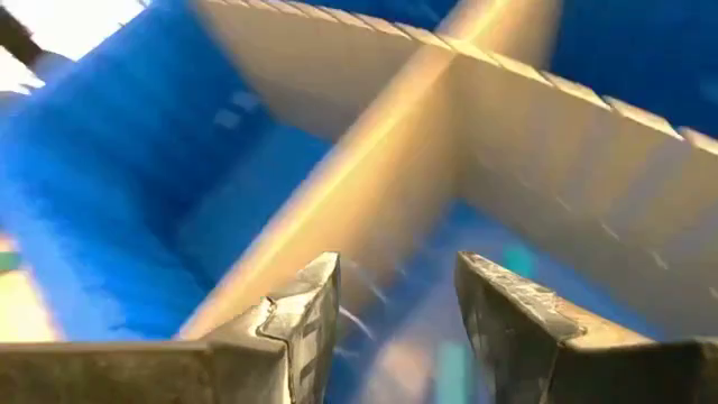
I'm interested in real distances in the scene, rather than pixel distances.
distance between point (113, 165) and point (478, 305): 39.2 cm
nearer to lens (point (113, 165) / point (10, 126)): Point (10, 126)
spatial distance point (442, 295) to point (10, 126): 38.7 cm
